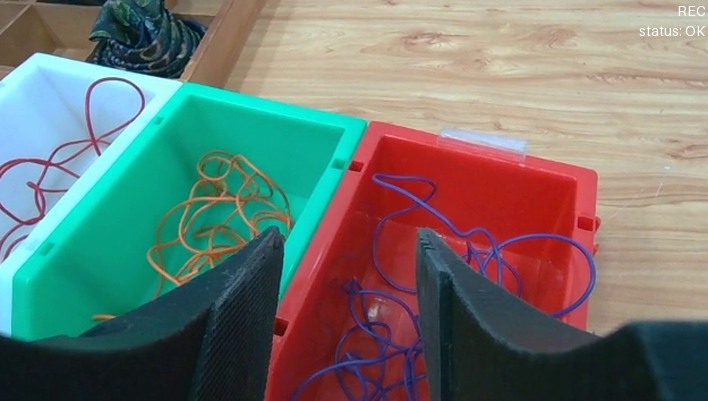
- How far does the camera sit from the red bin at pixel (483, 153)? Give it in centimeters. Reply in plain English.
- Depth: 24.6 centimetres.
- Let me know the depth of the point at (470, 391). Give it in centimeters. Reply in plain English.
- Its depth is about 7.4 centimetres.
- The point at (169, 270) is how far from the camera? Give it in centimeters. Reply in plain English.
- 29.8 centimetres from the camera.
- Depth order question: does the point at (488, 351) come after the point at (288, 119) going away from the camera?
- nope
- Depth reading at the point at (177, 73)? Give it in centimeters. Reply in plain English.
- I'd estimate 36.8 centimetres.
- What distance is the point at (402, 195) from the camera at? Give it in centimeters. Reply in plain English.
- Its depth is about 27.7 centimetres.
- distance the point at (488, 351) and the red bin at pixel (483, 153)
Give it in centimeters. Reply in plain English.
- I'd say 19.3 centimetres.
